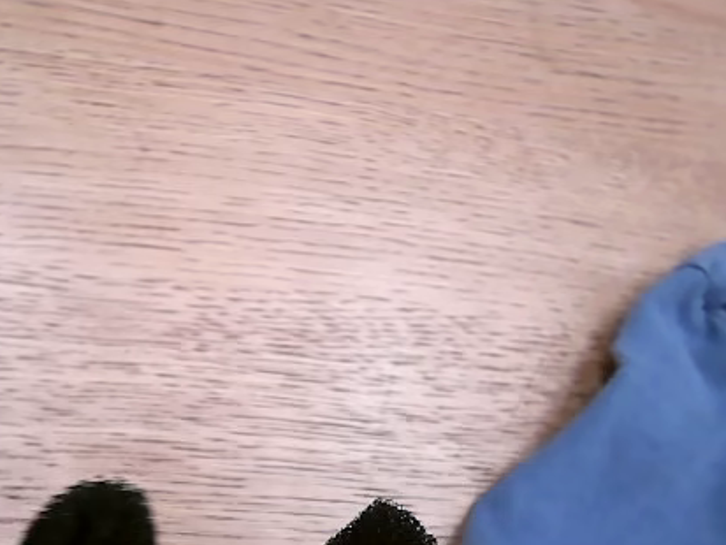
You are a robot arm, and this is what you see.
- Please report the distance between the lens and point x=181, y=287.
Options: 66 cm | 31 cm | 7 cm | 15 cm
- 15 cm
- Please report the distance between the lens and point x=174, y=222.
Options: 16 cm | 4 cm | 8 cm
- 16 cm
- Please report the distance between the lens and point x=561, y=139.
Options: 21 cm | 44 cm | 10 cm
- 21 cm
